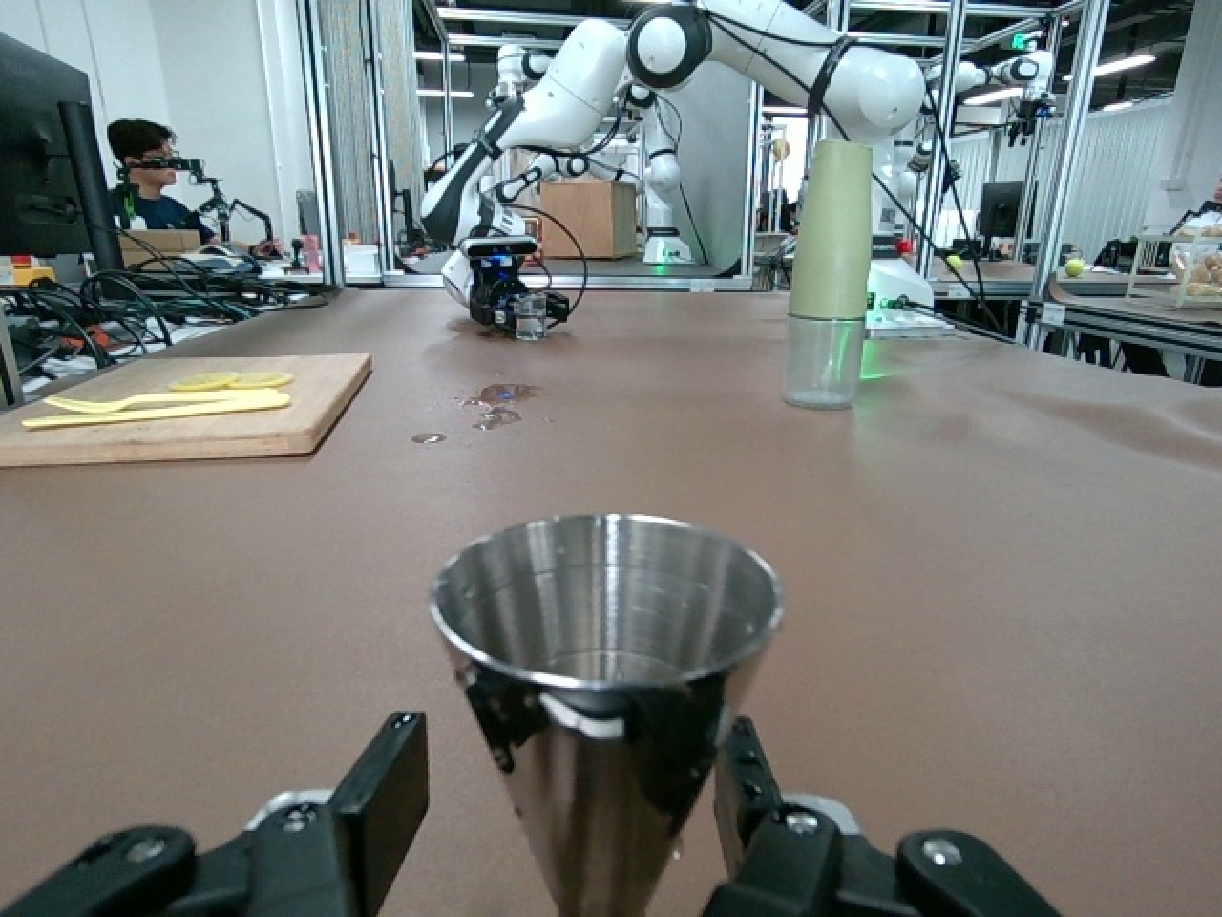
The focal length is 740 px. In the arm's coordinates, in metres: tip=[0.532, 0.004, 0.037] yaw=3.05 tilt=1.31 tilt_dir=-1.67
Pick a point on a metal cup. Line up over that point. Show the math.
Metal cup: pixel (608, 635)
Where the gripper would land: (577, 910)
Gap right in the picture ≈ 0.009 m
Gap up in the picture ≈ -0.033 m (as if seen from straight overhead; perspective puts the point's pixel above the landing spot)
Picture right, in the arm's axes = (cos(yaw), sin(yaw)) = (cos(3.05), sin(3.05)) = (-0.996, 0.091)
Picture up, in the arm's axes = (-sin(yaw), cos(yaw)) = (-0.091, -0.996)
Move = gap right × picture right + gap up × picture up = 0.009 × (-0.996, 0.091) + (-0.033) × (-0.091, -0.996) = (-0.006, 0.034) m
Target = tip + move = (0.532, 0.004) + (-0.006, 0.034) = (0.526, 0.038) m
Distance to move = √((-0.006)² + 0.034²) = 0.035 m
Lined up to begin with (within 0.02 m)? 0.035 ≥ 0.02, so no
